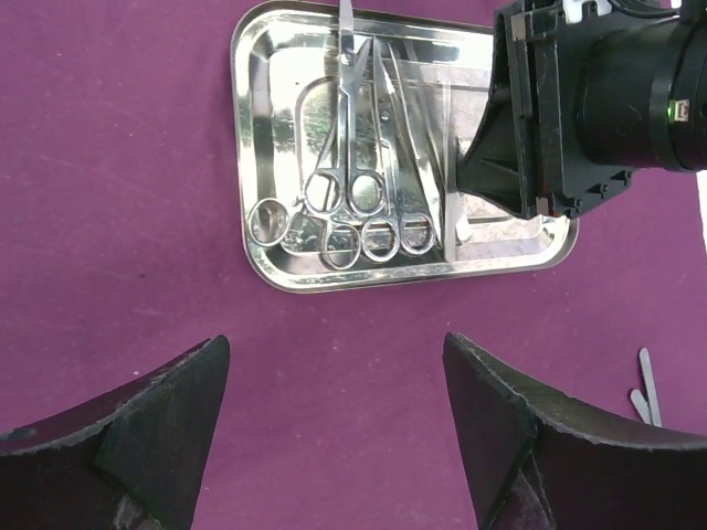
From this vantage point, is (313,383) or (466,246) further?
(466,246)

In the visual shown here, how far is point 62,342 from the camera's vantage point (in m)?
0.220

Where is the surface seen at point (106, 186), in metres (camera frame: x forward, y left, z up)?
(0.222, 0.133, 0.043)

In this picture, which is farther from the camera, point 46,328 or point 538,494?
point 46,328

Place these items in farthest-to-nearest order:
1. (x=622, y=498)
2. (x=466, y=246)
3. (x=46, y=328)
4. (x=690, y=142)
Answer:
1. (x=466, y=246)
2. (x=46, y=328)
3. (x=690, y=142)
4. (x=622, y=498)

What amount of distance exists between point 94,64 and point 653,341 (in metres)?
0.455

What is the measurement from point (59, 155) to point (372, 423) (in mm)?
236

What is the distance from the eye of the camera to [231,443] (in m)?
0.252

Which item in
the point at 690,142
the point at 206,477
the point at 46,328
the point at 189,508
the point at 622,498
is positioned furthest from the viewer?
the point at 206,477

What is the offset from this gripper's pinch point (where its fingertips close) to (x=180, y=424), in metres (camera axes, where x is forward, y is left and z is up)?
(-0.044, 0.036, -0.014)

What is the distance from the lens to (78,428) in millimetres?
74

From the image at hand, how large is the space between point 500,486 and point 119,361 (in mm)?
210

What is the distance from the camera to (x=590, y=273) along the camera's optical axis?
13.47 inches

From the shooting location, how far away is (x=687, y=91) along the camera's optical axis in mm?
144

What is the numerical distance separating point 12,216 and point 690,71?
0.960ft

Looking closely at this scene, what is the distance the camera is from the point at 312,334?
26.5cm

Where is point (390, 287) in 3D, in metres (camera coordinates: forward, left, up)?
(0.281, -0.019, -0.012)

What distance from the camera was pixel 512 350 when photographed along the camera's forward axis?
1.045ft

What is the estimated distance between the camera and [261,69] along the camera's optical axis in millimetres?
244

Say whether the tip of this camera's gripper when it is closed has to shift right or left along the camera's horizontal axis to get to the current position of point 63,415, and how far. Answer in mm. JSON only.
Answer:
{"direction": "left", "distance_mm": 50}

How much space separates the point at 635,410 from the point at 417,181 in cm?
28.7

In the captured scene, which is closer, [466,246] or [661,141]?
[661,141]

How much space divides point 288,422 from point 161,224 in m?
0.138

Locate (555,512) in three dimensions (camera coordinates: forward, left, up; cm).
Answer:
(6.9, -3.1, -3.9)

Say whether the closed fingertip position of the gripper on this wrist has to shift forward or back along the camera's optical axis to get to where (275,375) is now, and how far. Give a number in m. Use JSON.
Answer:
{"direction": "forward", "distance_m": 0.110}

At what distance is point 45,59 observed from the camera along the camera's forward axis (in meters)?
0.210

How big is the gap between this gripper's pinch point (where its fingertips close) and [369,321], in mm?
130
